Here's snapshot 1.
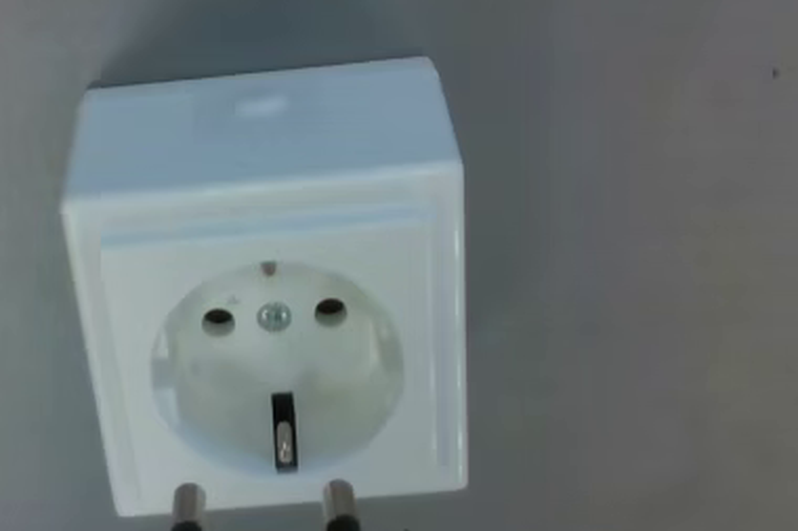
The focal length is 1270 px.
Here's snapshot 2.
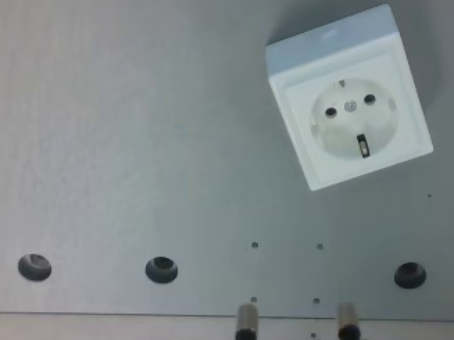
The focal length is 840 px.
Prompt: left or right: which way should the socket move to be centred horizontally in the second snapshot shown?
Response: Left

